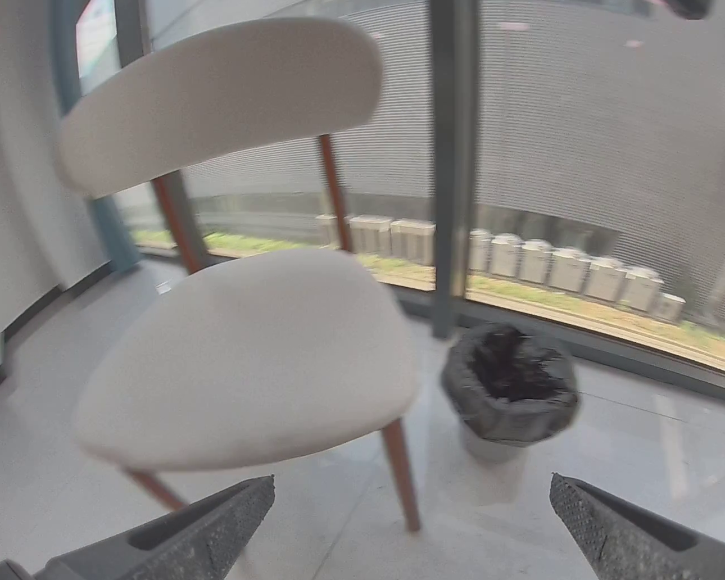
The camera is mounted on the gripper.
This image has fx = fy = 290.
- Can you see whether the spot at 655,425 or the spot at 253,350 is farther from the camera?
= spot at 655,425
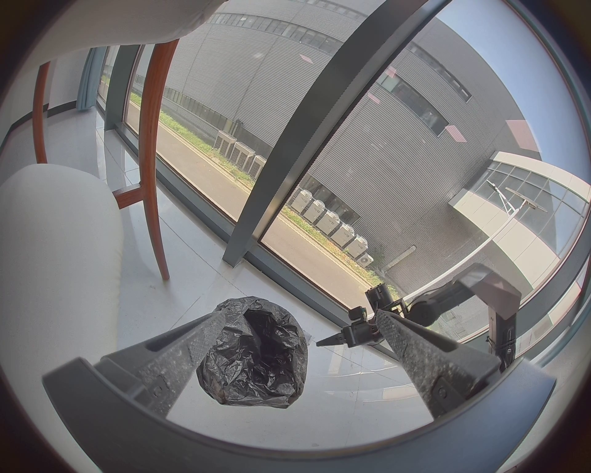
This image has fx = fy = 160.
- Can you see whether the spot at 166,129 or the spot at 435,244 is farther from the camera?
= spot at 166,129
